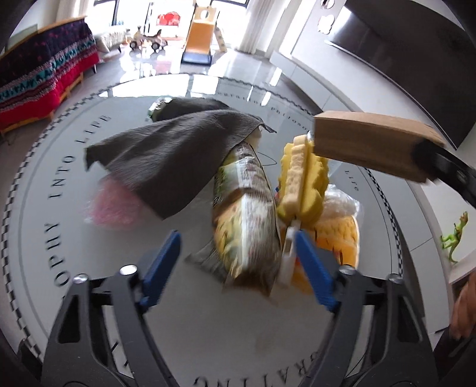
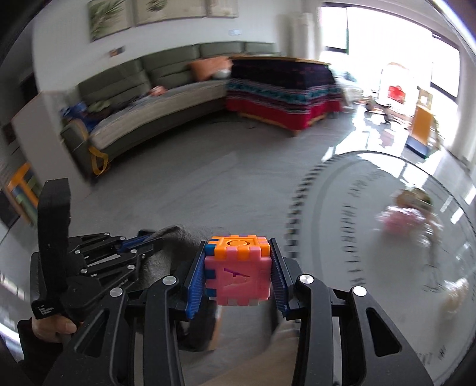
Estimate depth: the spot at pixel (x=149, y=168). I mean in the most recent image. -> 1303mm
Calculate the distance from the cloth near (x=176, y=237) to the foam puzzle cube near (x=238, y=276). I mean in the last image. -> 137mm
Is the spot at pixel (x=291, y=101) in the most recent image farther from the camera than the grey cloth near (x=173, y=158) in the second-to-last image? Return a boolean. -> true
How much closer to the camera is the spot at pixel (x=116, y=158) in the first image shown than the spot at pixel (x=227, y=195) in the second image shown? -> 876mm
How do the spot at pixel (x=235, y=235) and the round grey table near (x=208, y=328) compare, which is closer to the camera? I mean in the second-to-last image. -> the spot at pixel (x=235, y=235)
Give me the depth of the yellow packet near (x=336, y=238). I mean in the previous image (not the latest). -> 156mm
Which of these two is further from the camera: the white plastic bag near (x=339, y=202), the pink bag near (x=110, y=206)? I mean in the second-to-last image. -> the white plastic bag
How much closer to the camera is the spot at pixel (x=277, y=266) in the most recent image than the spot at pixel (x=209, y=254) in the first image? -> 85mm
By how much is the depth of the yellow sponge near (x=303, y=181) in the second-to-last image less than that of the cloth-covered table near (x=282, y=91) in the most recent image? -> 1049mm
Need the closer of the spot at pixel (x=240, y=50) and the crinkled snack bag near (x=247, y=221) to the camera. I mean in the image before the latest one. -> the crinkled snack bag near (x=247, y=221)
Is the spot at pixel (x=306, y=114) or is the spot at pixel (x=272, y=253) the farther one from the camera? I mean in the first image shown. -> the spot at pixel (x=306, y=114)
